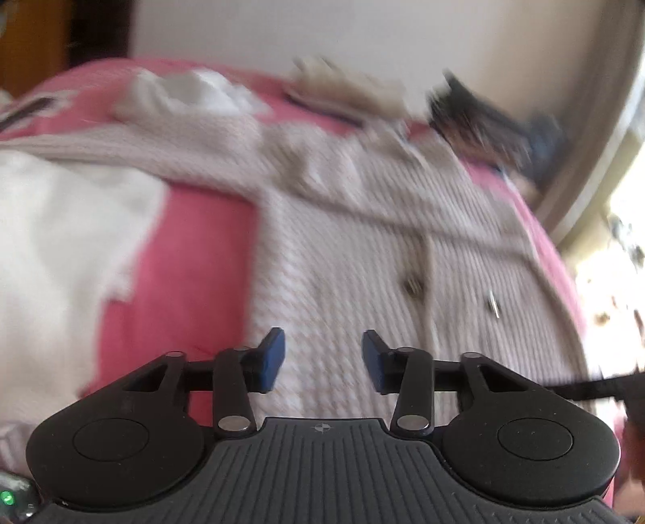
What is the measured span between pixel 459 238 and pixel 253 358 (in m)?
0.335

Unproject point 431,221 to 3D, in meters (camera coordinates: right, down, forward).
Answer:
(0.133, -0.053, 0.350)

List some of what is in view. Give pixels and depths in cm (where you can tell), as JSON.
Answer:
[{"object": "pink bed cover", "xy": [194, 258], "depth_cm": 24.8}, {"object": "pale pink-and-white checked knit jacket", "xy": [363, 226], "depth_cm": 33.7}, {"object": "white garment", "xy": [61, 242]}]

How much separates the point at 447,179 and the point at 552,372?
33.9 centimetres

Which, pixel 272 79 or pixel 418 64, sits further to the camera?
pixel 418 64

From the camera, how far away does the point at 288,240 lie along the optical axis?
0.268m

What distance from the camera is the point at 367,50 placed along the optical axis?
1.215 m

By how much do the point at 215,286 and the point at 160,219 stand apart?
0.097m

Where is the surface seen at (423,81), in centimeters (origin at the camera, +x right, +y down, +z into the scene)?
(52.1, -95.5, 130.0)

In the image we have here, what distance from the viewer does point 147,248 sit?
233 millimetres

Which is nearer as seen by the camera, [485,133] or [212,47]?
[485,133]

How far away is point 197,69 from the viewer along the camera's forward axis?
63.5 centimetres

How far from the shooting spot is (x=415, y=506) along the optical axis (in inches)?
1.47

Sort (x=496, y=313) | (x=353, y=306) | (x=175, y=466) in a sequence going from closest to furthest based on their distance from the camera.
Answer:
(x=175, y=466) < (x=353, y=306) < (x=496, y=313)

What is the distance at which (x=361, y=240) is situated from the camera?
321 mm

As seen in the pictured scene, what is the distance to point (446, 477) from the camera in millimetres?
43

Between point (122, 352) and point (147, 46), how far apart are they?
1838 mm

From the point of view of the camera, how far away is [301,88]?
21.24 inches
